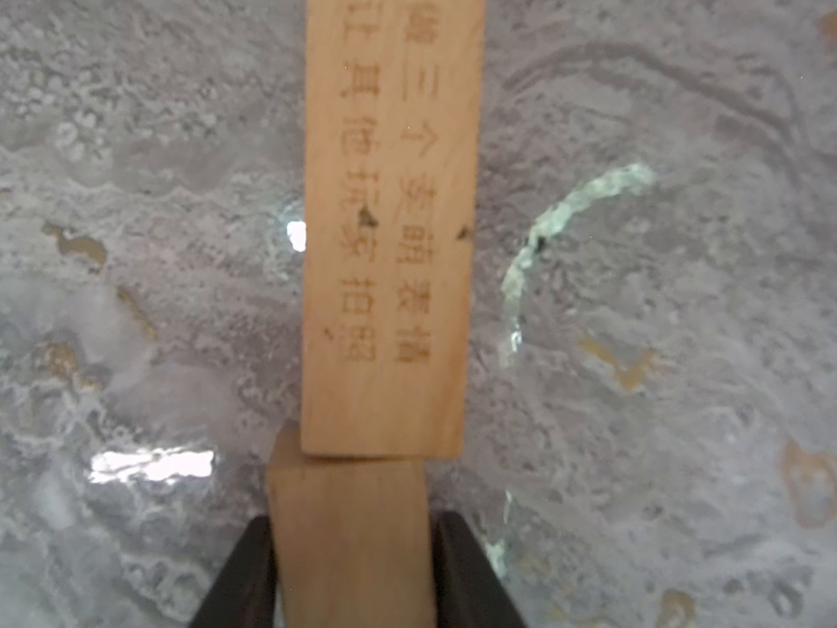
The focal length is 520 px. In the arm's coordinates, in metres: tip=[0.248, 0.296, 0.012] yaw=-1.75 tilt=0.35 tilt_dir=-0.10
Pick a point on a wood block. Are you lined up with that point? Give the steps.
Wood block: pixel (350, 606)
Where the gripper would land: (352, 546)
Error right in the image ≈ 0.000 m
Error up in the image ≈ 0.000 m
Image right, in the arm's axes = (cos(yaw), sin(yaw)) = (cos(-1.75), sin(-1.75)) = (-0.178, -0.984)
Image up, in the arm's axes = (-sin(yaw), cos(yaw)) = (0.984, -0.178)
Move = error right · image right + error up · image up = 0.000 · (-0.178, -0.984) + 0.000 · (0.984, -0.178) = (0.000, 0.000) m
New position = tip + move = (0.248, 0.296) + (0.000, 0.000) = (0.248, 0.296) m
Distance to move = √(0.000² + 0.000²) = 0.000 m
Lined up (within 0.02 m)? 0.000 < 0.02, so yes
